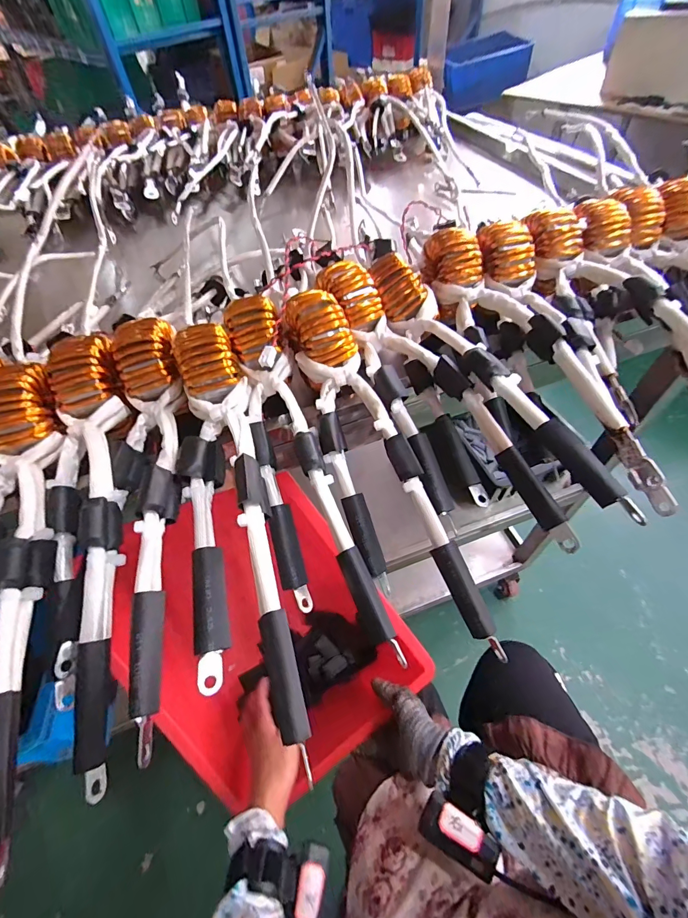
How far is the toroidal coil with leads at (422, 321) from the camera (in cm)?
29.2
